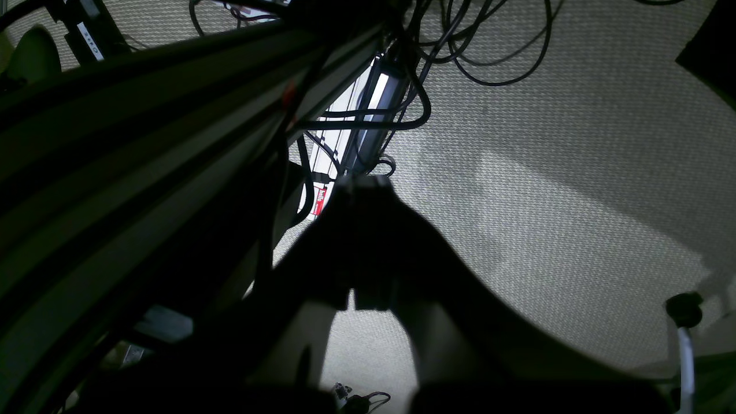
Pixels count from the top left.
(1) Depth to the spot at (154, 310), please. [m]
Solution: around 0.143 metres
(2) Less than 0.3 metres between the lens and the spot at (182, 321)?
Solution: yep
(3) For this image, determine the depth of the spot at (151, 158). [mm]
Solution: around 119 millimetres
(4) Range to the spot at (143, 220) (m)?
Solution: around 0.122 metres
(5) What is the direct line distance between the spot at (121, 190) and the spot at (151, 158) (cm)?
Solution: around 1.6 centimetres
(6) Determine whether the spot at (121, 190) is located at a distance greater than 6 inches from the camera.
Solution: nope
